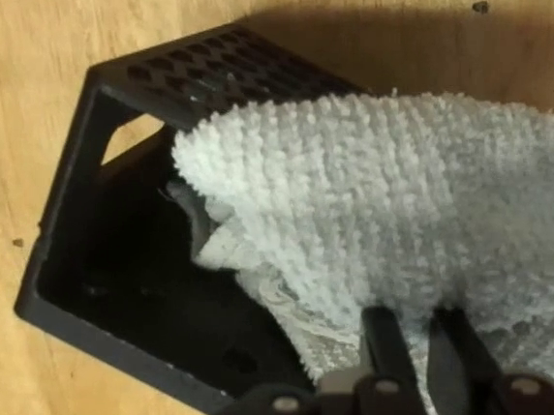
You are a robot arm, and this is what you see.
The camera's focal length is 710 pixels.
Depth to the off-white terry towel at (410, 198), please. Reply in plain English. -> Seen from the camera, the off-white terry towel at (410, 198) lies at a depth of 6.4 in.
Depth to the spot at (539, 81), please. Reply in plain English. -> Seen from the camera, the spot at (539, 81) lies at a depth of 11.1 in.
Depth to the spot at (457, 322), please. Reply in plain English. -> Seen from the camera, the spot at (457, 322) lies at a depth of 6.0 in.
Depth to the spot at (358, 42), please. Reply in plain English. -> Seen from the camera, the spot at (358, 42) lies at a depth of 11.6 in.
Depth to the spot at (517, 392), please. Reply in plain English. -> Seen from the camera, the spot at (517, 392) lies at a depth of 4.6 in.
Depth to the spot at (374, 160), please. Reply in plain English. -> Seen from the camera, the spot at (374, 160) lies at a depth of 6.5 in.
